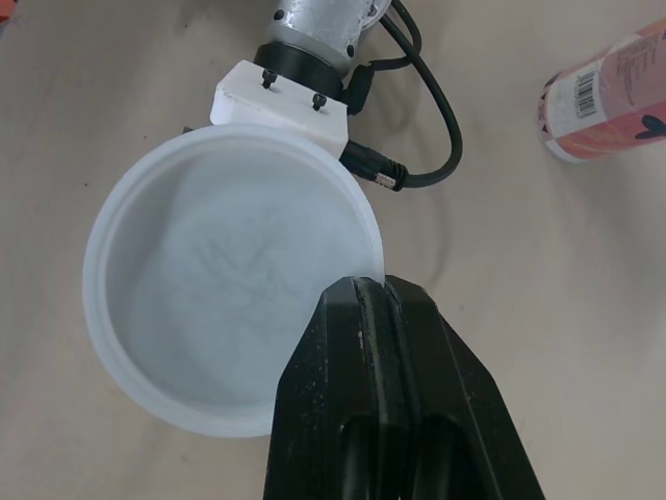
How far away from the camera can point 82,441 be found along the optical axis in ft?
0.729

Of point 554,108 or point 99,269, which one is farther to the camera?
point 554,108

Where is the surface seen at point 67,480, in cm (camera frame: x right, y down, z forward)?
(-14.5, 12.4, 22.0)

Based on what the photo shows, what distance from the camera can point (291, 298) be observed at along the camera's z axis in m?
0.109

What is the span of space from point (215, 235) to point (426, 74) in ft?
0.616

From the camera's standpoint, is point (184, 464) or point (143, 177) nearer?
point (143, 177)

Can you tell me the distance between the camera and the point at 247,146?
0.096 metres

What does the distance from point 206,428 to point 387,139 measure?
21.2cm

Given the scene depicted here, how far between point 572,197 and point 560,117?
70 millimetres

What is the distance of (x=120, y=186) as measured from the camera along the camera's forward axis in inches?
3.41

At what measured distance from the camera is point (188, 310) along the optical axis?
0.104 meters

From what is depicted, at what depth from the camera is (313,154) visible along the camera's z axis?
0.097m

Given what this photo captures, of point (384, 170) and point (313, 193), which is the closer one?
point (313, 193)

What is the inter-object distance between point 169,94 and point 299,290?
0.568 ft

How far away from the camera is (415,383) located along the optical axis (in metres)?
0.060

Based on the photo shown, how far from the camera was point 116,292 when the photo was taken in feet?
0.299

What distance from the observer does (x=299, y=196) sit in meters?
0.106

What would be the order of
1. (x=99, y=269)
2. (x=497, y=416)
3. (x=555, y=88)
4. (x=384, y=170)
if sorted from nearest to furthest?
1. (x=497, y=416)
2. (x=99, y=269)
3. (x=384, y=170)
4. (x=555, y=88)

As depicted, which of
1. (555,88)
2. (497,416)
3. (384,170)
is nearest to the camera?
(497,416)

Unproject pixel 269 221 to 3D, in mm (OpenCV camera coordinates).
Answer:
(-17, -8, 108)

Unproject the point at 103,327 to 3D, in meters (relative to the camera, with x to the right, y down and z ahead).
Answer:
(-0.049, 0.016, 0.087)

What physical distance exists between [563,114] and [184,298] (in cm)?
29.3

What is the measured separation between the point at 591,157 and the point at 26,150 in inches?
13.96
